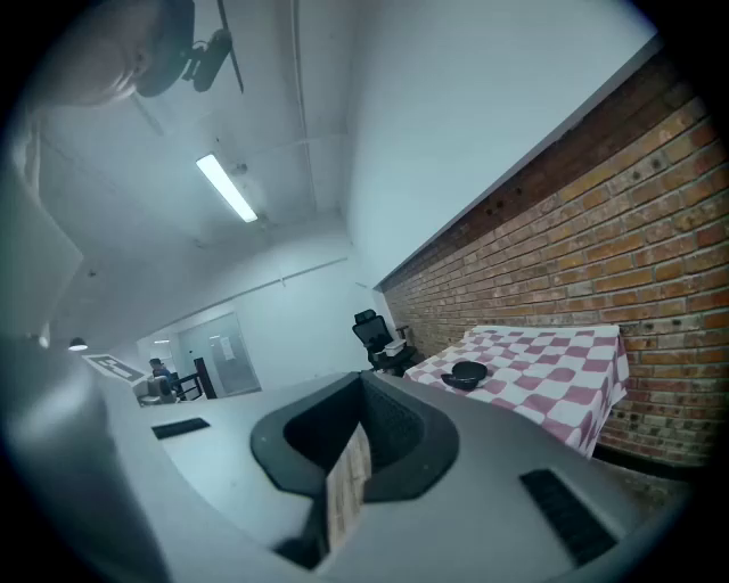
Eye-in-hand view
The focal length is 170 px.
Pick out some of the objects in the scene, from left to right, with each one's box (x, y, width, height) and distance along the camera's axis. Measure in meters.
1. black office chair: [352, 310, 64, 67]; 2.473 m
2. black bowl: [451, 361, 37, 22]; 0.594 m

